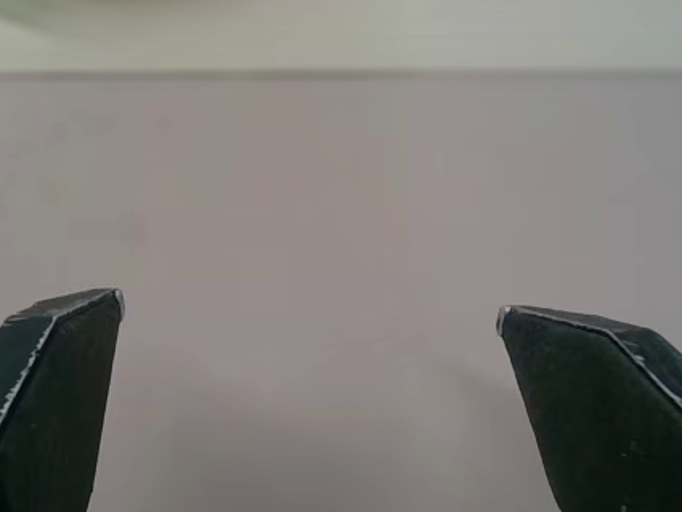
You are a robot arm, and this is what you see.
How far is the spot at 580,483 from me, looking through this camera? A rough figure will do.
~0.08 m
Roughly how far is the spot at 34,318 from the spot at 634,381 in the actual scene? A rough figure will do.
~0.07 m
Depth of the spot at 34,318 from the viewer? A rough figure will do.
~0.07 m
Tell me how far it is between the spot at 580,483 and the spot at 633,366. A rough figure will do.
~0.02 m
In the actual world, the spot at 85,496 is how far from the spot at 588,395? A rough figure will do.
~0.06 m
